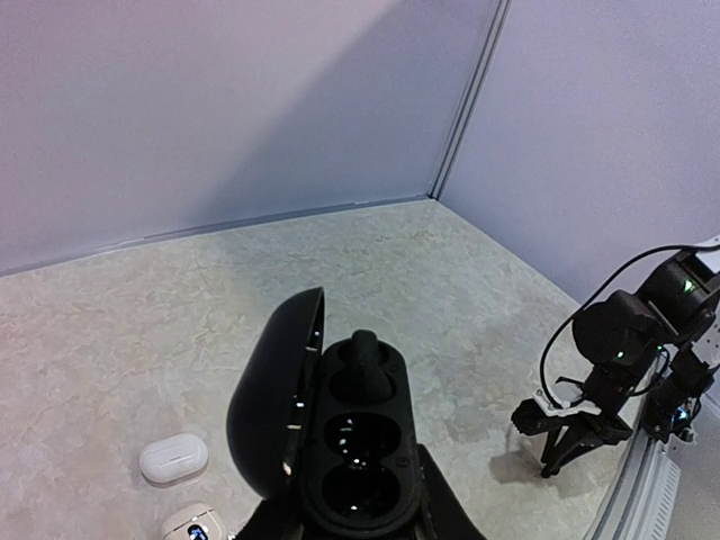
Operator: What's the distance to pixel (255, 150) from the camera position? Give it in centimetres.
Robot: 63.1
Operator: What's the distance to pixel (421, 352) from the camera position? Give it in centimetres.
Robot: 52.1
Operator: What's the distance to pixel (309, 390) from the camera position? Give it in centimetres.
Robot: 8.4
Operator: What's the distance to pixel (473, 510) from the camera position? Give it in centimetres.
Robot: 33.6
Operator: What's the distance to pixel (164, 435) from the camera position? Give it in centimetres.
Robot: 32.2
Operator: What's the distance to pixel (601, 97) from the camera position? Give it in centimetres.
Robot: 68.2
